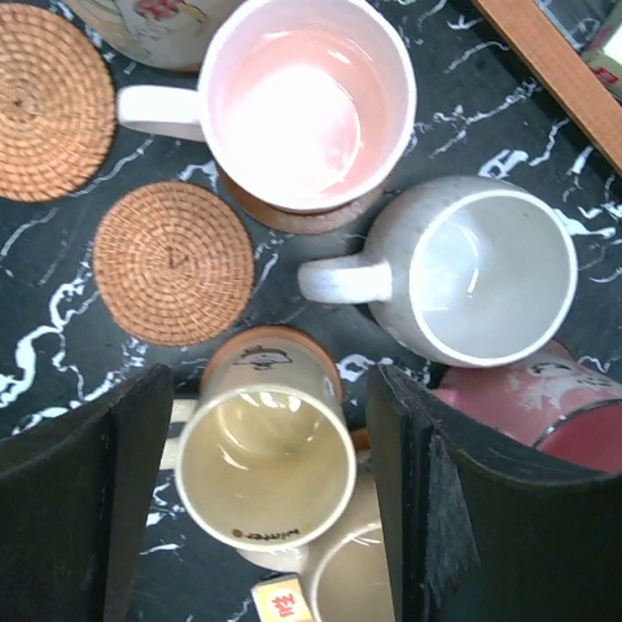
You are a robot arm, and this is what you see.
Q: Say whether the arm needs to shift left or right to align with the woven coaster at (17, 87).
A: left
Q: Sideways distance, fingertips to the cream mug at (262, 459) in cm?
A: 1.2 to the left
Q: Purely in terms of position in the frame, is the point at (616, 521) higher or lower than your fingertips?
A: lower
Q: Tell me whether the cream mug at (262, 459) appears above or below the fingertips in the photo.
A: below
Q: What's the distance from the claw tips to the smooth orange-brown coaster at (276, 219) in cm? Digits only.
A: 16.6
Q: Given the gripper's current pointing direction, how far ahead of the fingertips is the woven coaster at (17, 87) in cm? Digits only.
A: 20.3
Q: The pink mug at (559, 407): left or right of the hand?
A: right
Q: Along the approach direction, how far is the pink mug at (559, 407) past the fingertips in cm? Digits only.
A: 1.9
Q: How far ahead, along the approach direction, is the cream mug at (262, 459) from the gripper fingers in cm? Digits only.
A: 5.3
